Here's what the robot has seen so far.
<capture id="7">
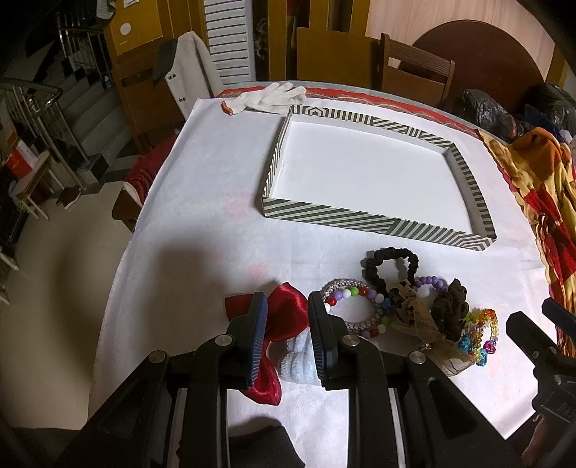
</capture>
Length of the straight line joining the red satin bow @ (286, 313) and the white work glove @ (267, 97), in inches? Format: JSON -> {"estimate_in": 17.5}
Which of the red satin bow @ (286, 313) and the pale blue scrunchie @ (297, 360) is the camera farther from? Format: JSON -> {"estimate": "red satin bow"}
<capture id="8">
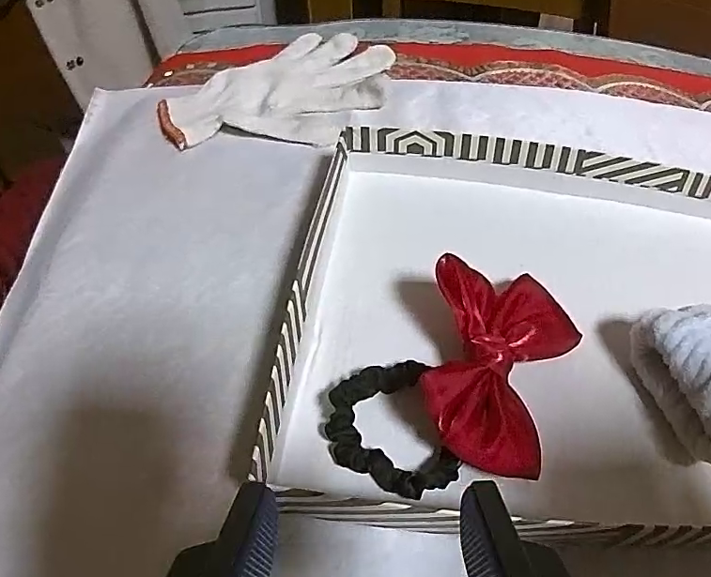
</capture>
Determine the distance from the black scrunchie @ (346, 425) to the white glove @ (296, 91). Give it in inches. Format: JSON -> {"estimate_in": 11.2}
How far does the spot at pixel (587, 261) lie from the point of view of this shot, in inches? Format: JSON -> {"estimate_in": 12.5}
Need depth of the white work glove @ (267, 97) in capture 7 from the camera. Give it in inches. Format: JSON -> {"estimate_in": 16.2}
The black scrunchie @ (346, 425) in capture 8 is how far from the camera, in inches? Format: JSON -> {"estimate_in": 9.8}
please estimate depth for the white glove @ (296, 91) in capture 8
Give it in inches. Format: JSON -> {"estimate_in": 16.9}
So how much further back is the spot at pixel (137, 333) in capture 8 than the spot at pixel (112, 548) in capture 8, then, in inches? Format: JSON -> {"estimate_in": 3.0}
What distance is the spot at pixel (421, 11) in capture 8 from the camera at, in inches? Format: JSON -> {"estimate_in": 36.9}
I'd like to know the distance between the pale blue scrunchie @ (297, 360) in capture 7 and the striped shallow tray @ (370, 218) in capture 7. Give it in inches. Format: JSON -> {"estimate_in": 6.3}
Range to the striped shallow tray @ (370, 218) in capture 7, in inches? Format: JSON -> {"estimate_in": 8.9}
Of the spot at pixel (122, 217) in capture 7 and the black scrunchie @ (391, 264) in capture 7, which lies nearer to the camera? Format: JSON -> {"estimate": "black scrunchie @ (391, 264) in capture 7"}
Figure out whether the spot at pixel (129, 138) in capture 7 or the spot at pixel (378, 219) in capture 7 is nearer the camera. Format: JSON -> {"estimate": "spot at pixel (378, 219) in capture 7"}
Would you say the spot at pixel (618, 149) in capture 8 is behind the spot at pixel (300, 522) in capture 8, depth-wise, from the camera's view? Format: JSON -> {"estimate": true}
